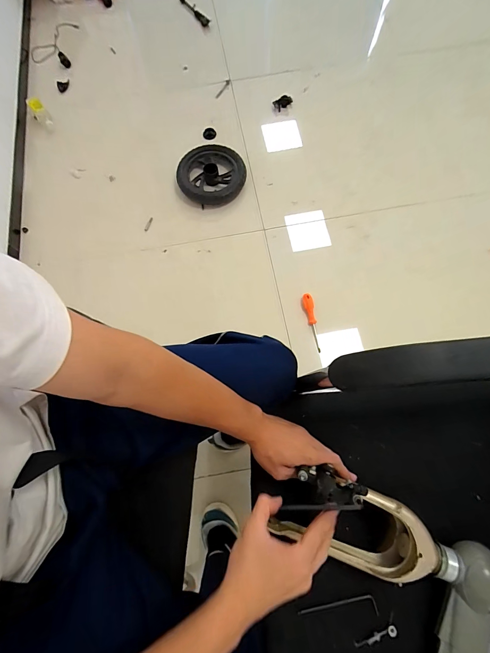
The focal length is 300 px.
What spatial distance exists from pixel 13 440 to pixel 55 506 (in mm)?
141

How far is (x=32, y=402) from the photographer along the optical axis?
0.380 m

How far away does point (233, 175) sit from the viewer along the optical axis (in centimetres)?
116.3

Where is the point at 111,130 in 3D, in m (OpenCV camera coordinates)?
(-0.647, -0.947, 1.445)

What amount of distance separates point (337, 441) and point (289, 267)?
761mm

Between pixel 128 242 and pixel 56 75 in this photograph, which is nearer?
pixel 128 242

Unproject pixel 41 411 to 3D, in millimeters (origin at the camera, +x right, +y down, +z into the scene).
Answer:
(-262, 109, 385)

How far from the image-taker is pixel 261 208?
3.790ft

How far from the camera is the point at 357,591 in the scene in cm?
42.3

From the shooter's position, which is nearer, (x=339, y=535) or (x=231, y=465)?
(x=339, y=535)

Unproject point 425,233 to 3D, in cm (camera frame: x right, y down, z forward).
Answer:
(67.1, -34.5, 111.0)

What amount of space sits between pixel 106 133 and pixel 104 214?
1.945 feet

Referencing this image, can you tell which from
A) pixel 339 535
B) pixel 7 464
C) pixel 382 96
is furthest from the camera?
pixel 382 96

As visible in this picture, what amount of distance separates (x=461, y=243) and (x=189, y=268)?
100.3cm

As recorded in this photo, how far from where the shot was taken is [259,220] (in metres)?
1.139

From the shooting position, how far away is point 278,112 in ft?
4.494

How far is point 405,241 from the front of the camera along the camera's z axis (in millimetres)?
1106

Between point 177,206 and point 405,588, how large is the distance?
119.7 cm

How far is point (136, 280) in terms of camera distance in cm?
112.1

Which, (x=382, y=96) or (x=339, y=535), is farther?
(x=382, y=96)

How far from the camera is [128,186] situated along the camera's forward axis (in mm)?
1203

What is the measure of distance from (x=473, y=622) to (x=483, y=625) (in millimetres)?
12

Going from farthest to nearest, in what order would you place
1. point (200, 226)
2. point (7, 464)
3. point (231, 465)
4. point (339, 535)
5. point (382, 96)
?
1. point (382, 96)
2. point (200, 226)
3. point (231, 465)
4. point (339, 535)
5. point (7, 464)
